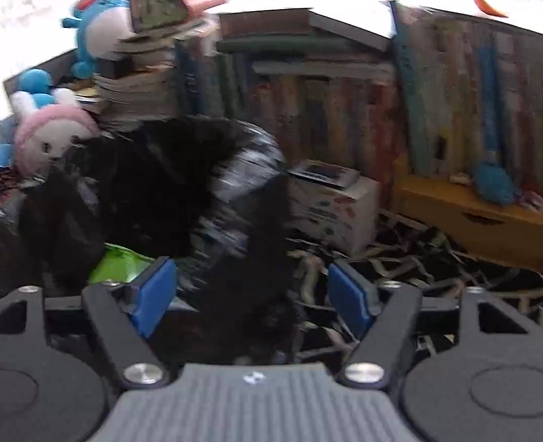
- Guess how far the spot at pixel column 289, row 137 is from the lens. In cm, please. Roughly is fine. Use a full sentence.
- The spot at pixel column 289, row 137 appears at a camera distance of 57 cm.
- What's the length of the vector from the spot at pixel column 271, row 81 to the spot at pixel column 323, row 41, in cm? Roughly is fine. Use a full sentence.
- The spot at pixel column 271, row 81 and the spot at pixel column 323, row 41 sit about 11 cm from each other.
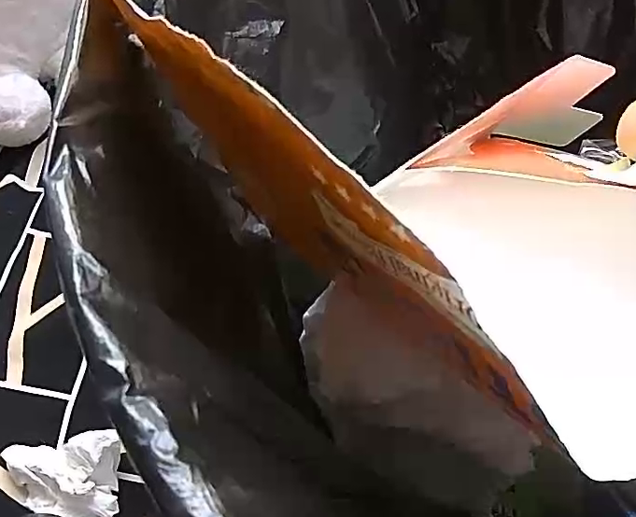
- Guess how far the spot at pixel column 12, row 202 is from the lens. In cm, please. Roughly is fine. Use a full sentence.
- The spot at pixel column 12, row 202 appears at a camera distance of 41 cm.
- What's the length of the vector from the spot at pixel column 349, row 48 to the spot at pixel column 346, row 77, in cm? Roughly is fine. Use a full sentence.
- The spot at pixel column 349, row 48 and the spot at pixel column 346, row 77 sit about 1 cm from each other.
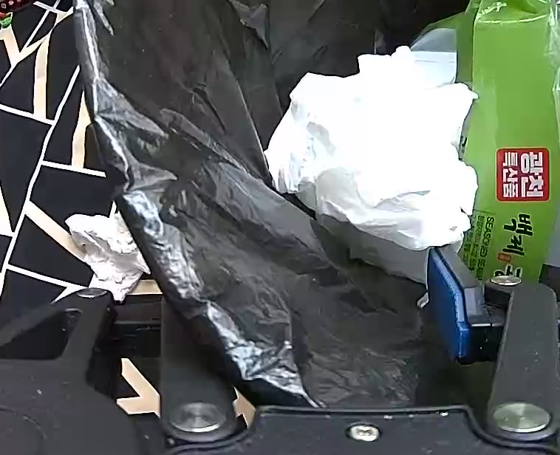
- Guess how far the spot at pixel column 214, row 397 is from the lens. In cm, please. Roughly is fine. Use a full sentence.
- The spot at pixel column 214, row 397 appears at a camera distance of 8 cm.
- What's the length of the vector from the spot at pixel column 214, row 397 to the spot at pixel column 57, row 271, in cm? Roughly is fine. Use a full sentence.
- The spot at pixel column 214, row 397 and the spot at pixel column 57, row 271 sit about 30 cm from each other.
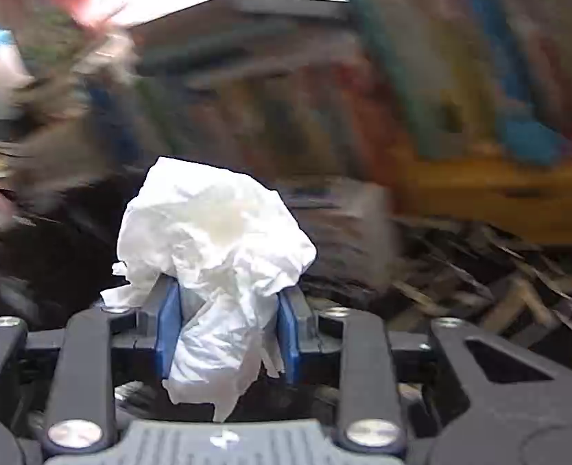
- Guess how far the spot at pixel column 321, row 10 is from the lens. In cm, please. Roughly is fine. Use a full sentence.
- The spot at pixel column 321, row 10 appears at a camera distance of 45 cm.
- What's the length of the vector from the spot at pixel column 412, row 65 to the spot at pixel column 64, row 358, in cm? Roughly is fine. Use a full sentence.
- The spot at pixel column 412, row 65 and the spot at pixel column 64, row 358 sit about 47 cm from each other.
